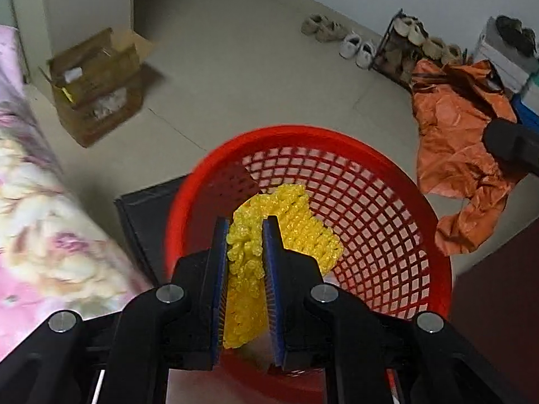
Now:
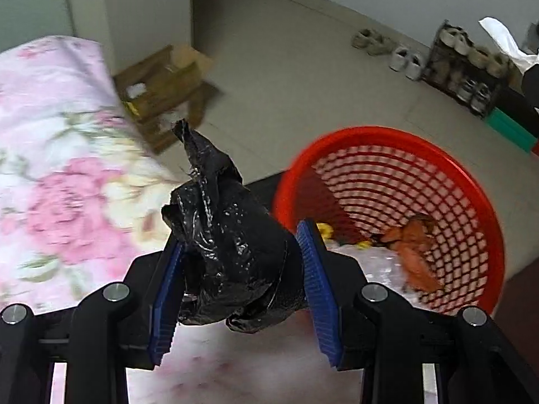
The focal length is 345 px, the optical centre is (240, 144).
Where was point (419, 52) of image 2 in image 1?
[371, 41]
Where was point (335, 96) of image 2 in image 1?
[280, 83]
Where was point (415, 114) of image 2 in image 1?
[365, 104]
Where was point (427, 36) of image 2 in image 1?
[381, 25]
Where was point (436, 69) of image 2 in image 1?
[387, 58]
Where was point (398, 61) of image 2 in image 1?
[348, 49]
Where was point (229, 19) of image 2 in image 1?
[176, 1]
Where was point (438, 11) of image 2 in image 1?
[395, 0]
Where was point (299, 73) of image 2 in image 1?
[245, 58]
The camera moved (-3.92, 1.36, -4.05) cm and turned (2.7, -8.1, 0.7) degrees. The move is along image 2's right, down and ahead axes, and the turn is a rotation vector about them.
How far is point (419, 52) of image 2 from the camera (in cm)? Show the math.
Same point in image 1: (371, 41)
Lens distortion: too large to triangulate
Depth ≈ 163.2 cm
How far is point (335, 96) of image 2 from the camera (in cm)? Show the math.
Same point in image 1: (280, 83)
Lens distortion: small
Corrected for the turn = (280, 83) rotated by (-2.7, 8.1, -0.7) degrees = (329, 97)
Disparity in x = 329 - 335 = -6 px, too small to triangulate
Depth ≈ 140.1 cm
